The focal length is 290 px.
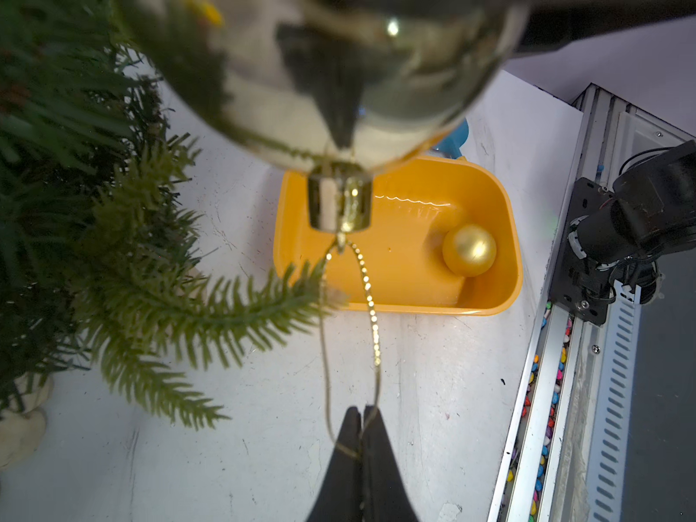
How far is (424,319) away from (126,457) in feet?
0.984

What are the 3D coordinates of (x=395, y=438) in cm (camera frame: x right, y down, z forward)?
(4.8, 16.4, 28.9)

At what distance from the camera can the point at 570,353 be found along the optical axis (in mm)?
337

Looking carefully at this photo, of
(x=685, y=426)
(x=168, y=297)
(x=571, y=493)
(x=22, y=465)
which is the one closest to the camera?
(x=168, y=297)

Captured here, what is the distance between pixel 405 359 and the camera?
1.030 feet

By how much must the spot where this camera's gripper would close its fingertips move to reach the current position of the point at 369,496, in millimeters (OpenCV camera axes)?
(-2, -3, -33)

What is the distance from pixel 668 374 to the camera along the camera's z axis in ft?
1.107

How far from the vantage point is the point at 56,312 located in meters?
0.109

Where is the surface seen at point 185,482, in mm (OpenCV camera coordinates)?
(-139, 178, 265)

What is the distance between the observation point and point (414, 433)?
0.957 ft

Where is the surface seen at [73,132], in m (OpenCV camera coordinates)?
(-0.072, -0.032, 0.082)

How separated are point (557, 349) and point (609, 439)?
0.098m

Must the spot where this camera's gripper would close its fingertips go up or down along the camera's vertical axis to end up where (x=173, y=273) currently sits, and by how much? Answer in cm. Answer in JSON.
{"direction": "up", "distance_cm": 4.5}

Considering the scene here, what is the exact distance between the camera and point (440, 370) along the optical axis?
0.314 m

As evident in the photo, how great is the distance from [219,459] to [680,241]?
1.537 feet

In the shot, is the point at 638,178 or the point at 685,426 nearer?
the point at 638,178

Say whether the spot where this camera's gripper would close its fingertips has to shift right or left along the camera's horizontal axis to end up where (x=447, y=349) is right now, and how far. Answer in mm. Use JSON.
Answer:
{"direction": "right", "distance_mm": 105}

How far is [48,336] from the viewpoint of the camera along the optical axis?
108 mm

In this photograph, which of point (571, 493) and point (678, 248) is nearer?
point (678, 248)

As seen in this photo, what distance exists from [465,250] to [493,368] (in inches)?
5.05

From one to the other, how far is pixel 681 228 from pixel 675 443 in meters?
0.238

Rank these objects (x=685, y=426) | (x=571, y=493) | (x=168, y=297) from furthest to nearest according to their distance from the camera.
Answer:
1. (x=685, y=426)
2. (x=571, y=493)
3. (x=168, y=297)

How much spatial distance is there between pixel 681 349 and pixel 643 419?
0.371 feet

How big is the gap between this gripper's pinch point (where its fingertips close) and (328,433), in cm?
21.5

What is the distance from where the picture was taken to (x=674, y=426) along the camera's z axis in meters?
0.318

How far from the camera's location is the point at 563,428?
1.010 ft
